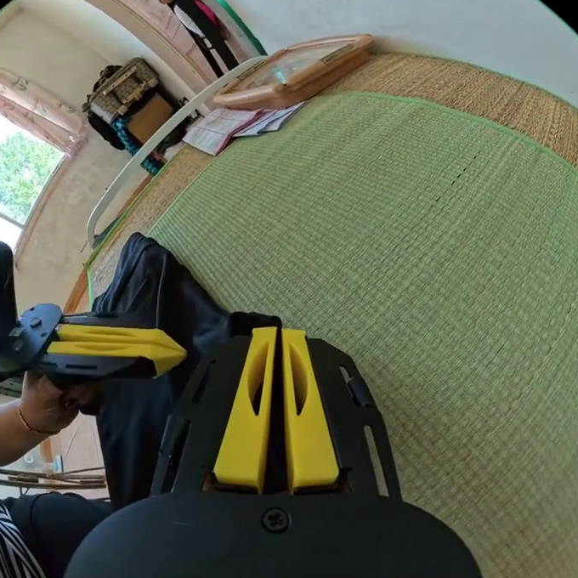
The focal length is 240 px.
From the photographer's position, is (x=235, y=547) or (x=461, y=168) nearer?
(x=235, y=547)

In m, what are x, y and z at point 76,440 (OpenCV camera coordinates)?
(-2.092, 1.358, 1.412)

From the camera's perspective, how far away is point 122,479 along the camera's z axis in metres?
0.20

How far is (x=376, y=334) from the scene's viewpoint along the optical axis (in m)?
0.20

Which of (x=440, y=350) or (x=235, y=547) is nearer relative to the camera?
(x=235, y=547)

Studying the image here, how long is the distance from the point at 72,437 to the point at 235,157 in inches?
112.28

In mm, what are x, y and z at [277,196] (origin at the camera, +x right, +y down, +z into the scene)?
(-16, -138, 349)

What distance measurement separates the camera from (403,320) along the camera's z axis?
0.20 metres

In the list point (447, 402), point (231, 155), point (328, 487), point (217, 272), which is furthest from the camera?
point (231, 155)

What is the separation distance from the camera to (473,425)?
0.13 metres

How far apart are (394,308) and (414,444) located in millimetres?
119

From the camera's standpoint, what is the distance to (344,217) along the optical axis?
0.28m

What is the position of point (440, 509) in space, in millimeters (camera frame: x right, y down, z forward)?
(124, 162, 110)

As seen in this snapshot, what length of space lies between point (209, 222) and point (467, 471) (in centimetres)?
47.5

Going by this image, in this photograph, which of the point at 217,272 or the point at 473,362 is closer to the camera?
the point at 473,362

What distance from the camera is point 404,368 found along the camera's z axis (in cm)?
17.9

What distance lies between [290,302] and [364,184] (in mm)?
176

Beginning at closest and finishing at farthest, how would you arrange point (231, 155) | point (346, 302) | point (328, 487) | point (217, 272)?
point (328, 487), point (346, 302), point (217, 272), point (231, 155)

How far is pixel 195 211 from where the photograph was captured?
45.0 centimetres

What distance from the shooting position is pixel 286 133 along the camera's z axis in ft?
1.43

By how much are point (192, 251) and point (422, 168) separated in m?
0.36

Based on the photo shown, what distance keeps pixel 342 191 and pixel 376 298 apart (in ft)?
0.51

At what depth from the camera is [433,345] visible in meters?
0.18
